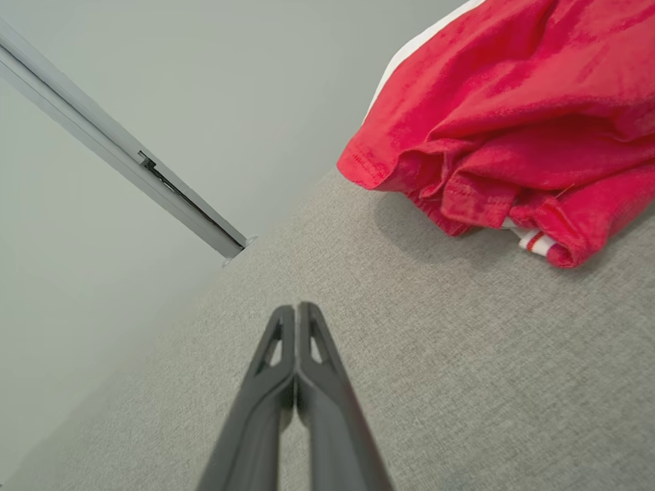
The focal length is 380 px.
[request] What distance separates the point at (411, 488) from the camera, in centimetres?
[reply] ~15.9 cm.
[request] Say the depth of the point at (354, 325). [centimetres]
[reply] ~25.0 cm.
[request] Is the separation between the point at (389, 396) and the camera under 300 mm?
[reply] Yes.
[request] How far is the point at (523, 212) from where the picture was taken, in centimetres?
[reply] ~19.2 cm.
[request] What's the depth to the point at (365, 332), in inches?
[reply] ~9.4 in.
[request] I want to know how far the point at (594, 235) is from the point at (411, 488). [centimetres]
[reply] ~13.4 cm.
